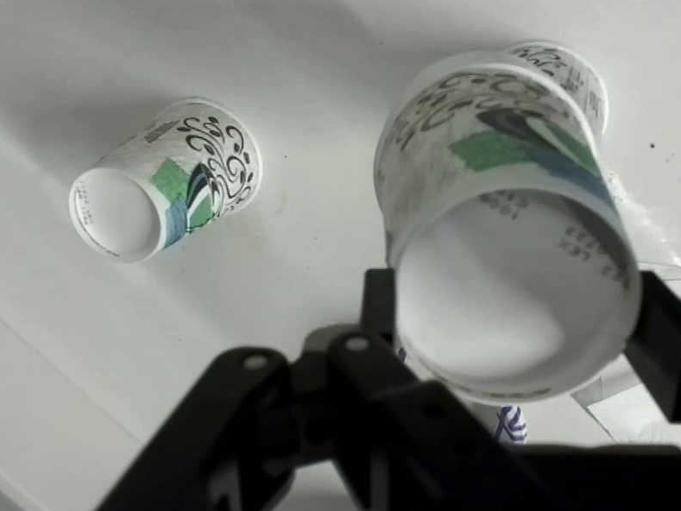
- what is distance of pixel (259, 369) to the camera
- 11.5 cm, roughly.
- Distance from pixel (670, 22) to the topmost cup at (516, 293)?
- That's roughly 27.3 cm.
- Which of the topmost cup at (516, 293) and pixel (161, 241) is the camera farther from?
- Pixel (161, 241), I'd say.
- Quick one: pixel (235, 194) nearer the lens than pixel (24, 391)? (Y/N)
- Y
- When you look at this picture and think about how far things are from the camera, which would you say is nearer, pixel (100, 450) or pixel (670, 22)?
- The nearer one is pixel (670, 22).
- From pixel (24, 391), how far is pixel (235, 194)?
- Somewhere around 29.0 cm.
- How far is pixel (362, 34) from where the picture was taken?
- Its depth is about 40.3 cm.
